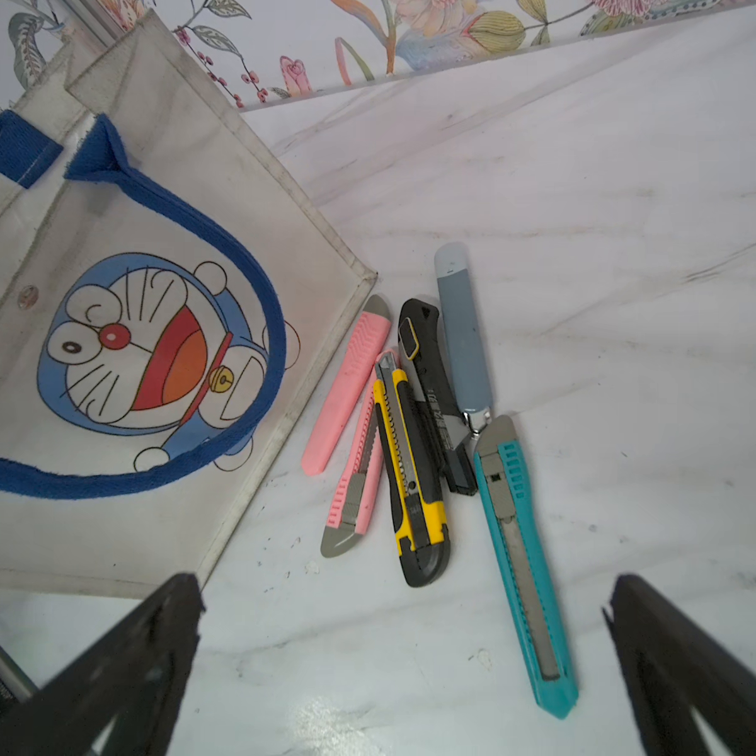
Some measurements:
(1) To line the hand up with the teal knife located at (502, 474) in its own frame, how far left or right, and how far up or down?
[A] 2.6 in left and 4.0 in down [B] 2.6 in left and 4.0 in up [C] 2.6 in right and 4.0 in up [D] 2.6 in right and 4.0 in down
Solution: D
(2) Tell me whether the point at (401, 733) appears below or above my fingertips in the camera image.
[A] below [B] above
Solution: A
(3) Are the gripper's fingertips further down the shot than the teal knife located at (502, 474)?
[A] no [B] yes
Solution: B
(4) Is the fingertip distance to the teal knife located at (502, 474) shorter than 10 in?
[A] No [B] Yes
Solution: B
